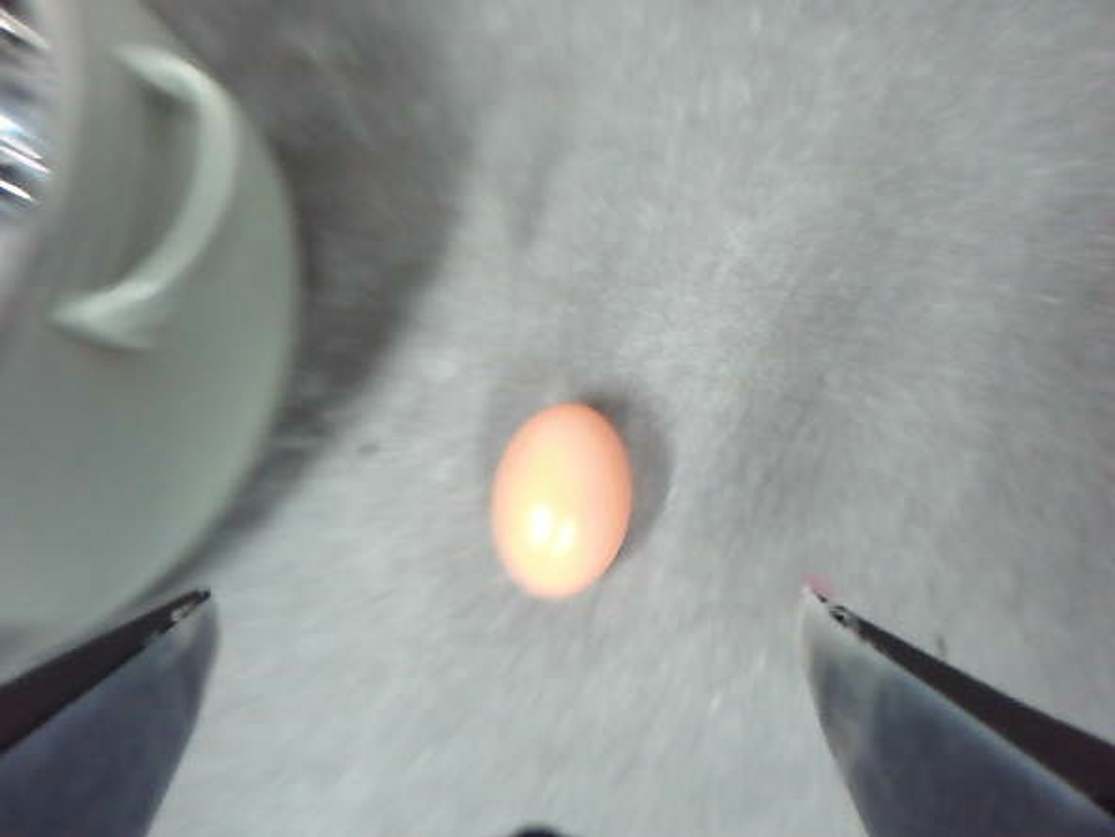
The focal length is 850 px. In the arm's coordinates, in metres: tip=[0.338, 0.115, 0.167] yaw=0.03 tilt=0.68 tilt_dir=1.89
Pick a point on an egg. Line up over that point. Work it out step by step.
Egg: at (564, 485)
Going straight down, the gripper lands at: (625, 654)
Gap right in the picture ≈ -0.013 m
Gap up in the picture ≈ 0.046 m
Picture right, in the arm's axes = (cos(yaw), sin(yaw)) = (cos(0.03), sin(0.03)) = (1.000, 0.030)
Picture up, in the arm's axes = (-sin(yaw), cos(yaw)) = (-0.030, 1.000)
Move = gap right × picture right + gap up × picture up = -0.013 × (1.000, 0.030) + 0.046 × (-0.030, 1.000) = (-0.014, 0.046) m
Target = tip + move = (0.338, 0.115) + (-0.014, 0.046) = (0.324, 0.161) m
Length of the move = √((-0.014)² + 0.046²) = 0.048 m
Lined up before the move (within 0.02 m)? 0.048 ≥ 0.02, so no
